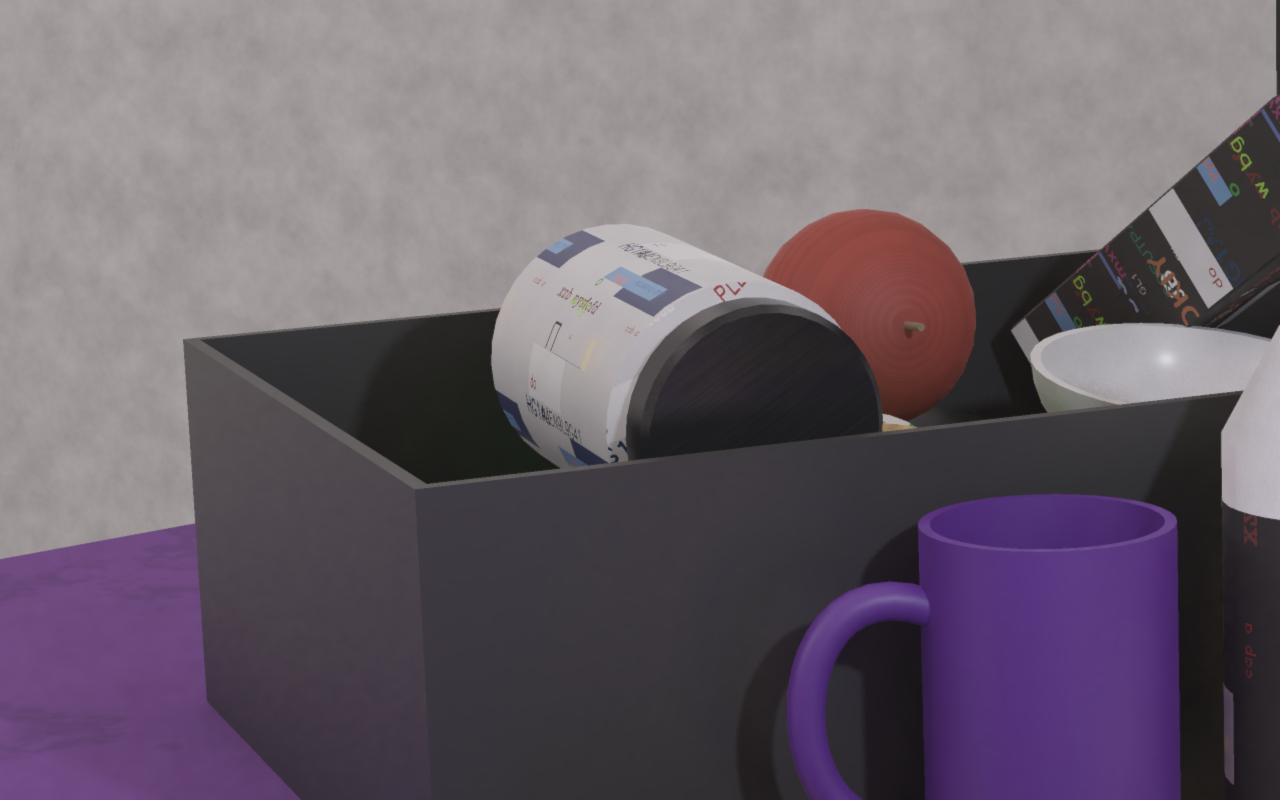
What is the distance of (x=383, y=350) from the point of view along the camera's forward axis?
1.135 metres

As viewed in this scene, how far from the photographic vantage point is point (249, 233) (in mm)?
4185

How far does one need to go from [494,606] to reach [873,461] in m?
0.109

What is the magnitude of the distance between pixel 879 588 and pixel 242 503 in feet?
0.824

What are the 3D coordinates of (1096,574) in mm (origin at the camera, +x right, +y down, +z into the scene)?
(113, 43, 864)

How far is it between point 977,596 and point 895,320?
0.214 m

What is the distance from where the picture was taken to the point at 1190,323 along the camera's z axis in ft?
3.599

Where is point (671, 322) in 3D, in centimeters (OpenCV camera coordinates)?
(0.8, -2.1, 93.6)

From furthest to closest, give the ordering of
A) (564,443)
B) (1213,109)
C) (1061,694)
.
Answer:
(1213,109)
(564,443)
(1061,694)

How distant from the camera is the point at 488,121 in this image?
400.4 centimetres

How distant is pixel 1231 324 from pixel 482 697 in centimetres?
44.1

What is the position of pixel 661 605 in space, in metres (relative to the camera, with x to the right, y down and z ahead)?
(0.006, 0.053, 0.904)

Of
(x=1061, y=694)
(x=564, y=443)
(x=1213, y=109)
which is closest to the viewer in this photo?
(x=1061, y=694)

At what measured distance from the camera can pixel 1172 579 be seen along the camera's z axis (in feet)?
2.896

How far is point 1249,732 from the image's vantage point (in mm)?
898

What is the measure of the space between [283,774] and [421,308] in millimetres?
3059

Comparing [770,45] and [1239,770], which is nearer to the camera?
[1239,770]

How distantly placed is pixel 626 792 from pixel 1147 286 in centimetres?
29.3

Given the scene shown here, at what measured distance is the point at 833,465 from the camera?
91.5 centimetres

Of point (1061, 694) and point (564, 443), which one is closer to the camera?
point (1061, 694)

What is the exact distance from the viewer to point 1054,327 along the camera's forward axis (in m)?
1.164

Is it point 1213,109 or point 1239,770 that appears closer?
point 1239,770

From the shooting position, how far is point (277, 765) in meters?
1.051
